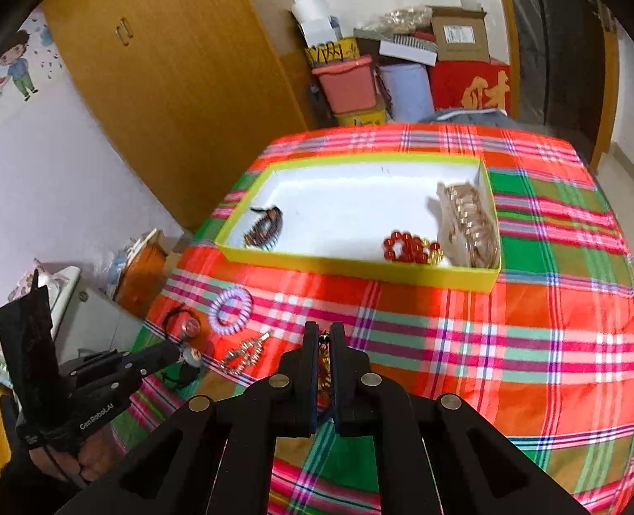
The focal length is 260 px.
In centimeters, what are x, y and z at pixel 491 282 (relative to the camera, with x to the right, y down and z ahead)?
(13.2, 1.8, 16.1)

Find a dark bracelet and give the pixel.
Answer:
[265, 227]

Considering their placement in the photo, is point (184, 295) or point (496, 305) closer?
point (496, 305)

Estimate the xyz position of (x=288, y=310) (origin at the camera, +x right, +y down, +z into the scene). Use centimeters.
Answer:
(-2.6, 4.8, 22.8)

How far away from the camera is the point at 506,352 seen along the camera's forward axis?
141mm

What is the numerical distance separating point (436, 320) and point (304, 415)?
0.147 metres

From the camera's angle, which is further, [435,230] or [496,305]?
[435,230]

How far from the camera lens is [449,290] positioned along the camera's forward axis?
188 millimetres

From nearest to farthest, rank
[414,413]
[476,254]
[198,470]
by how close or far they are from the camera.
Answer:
[198,470]
[414,413]
[476,254]

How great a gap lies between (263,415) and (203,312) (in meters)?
0.228

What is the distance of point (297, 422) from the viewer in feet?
0.208

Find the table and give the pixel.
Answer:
(532, 340)

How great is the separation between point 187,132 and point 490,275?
94.4 centimetres

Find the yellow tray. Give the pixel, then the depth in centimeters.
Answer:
(356, 267), 20.7 centimeters

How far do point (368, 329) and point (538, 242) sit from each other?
18.8cm

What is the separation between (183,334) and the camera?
23.9 centimetres

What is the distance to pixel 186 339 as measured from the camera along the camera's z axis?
242mm

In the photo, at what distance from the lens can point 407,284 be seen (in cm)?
20.4

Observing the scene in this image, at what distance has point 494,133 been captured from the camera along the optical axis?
0.294m

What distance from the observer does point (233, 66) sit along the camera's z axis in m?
0.555

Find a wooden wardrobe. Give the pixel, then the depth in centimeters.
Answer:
(177,90), 60.4 centimeters
